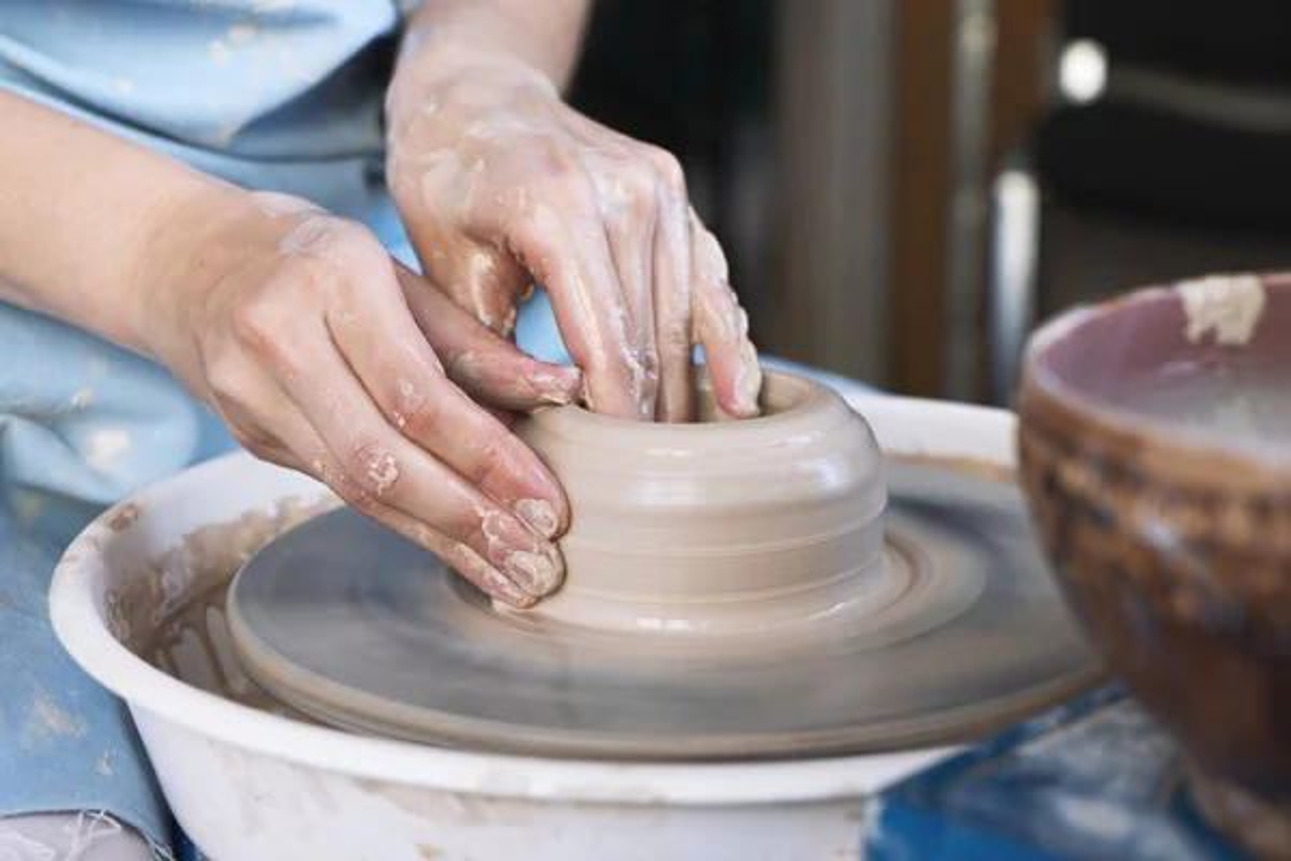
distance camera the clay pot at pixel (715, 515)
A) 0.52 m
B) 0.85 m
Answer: B
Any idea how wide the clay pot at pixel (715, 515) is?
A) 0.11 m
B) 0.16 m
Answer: A
